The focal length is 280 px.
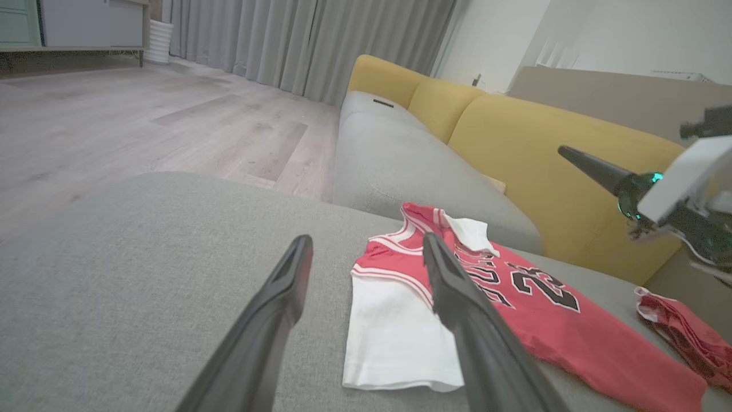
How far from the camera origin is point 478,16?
244.6 centimetres

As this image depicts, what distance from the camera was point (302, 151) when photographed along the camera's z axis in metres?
1.72

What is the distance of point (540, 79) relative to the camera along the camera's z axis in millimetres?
1502

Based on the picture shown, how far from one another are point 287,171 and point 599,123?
1248 millimetres

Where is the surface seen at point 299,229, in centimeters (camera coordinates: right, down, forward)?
(-8.4, 1.3, 35.5)

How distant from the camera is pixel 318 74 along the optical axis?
3.37 m

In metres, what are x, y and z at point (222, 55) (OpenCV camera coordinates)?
(-1.670, -1.907, 3.195)

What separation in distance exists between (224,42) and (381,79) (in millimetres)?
1962

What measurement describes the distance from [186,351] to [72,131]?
1.48m

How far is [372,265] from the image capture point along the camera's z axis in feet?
1.02

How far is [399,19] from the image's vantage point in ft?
10.29

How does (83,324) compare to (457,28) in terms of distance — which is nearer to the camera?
(83,324)

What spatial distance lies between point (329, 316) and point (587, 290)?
0.47 m

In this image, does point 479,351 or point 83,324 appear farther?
point 83,324

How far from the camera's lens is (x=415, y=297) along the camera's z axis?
28.1cm

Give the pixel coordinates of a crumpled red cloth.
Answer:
(686, 335)

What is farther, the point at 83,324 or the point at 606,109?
the point at 606,109

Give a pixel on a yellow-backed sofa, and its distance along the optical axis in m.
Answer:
[514, 149], 1.081 m

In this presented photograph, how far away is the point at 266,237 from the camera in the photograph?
0.32m
